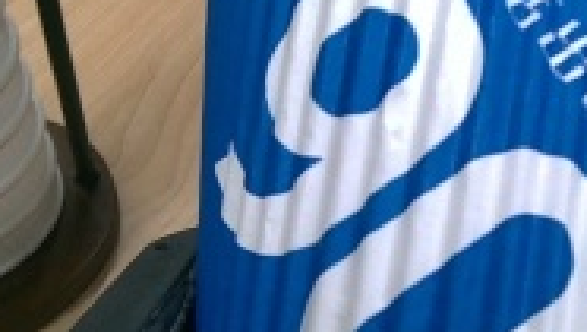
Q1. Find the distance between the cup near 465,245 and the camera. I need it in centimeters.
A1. I'd estimate 5.7 centimeters.

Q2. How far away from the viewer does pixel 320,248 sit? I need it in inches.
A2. I'd estimate 2.4 inches.

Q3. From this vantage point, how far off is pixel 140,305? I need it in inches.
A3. Looks like 3.0 inches.

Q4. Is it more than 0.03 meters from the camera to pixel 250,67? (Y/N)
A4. Y

